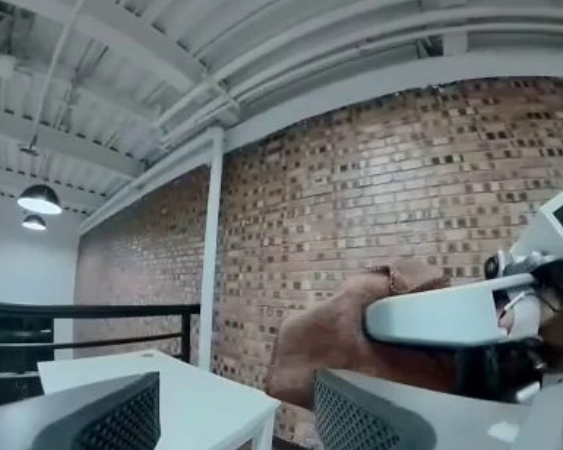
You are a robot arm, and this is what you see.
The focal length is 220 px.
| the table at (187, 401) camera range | 0.5 meters |
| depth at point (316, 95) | 1.7 meters |
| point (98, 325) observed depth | 2.8 meters |
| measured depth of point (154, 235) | 2.4 meters |
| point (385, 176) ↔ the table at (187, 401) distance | 1.5 meters |
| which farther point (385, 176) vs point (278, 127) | Point (278, 127) |
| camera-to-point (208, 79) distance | 1.5 meters |
